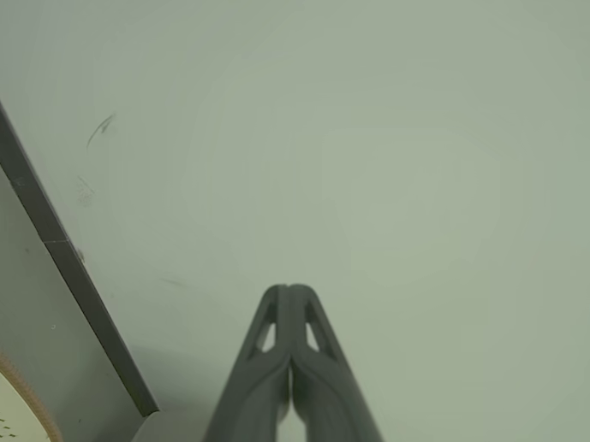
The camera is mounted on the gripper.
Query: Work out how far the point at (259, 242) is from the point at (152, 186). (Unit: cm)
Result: About 17.0 centimeters
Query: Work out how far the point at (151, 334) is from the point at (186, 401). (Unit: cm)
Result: About 17.0 centimeters
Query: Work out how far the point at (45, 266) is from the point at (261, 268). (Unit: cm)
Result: About 34.8 centimeters
